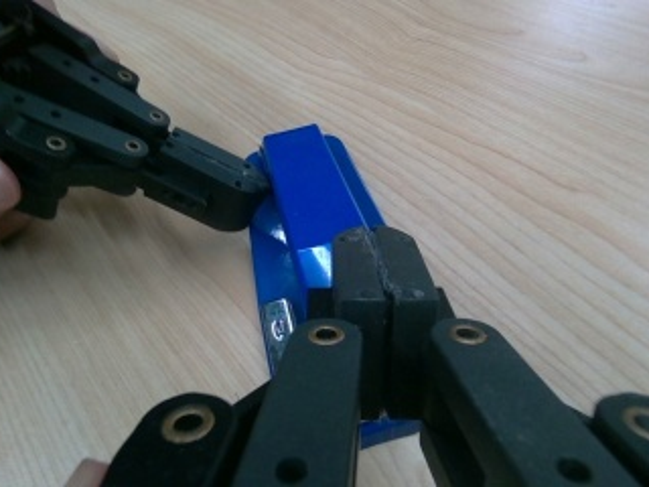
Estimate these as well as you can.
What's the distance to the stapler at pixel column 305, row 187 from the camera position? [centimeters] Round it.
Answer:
It's 14 cm away.
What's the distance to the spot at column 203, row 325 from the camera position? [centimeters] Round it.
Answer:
It's 17 cm away.
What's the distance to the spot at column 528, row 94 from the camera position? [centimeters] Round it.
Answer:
It's 23 cm away.
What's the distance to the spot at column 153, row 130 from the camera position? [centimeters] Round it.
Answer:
It's 16 cm away.
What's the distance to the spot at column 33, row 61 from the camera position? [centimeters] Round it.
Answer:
It's 15 cm away.
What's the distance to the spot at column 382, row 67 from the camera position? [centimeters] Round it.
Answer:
It's 26 cm away.
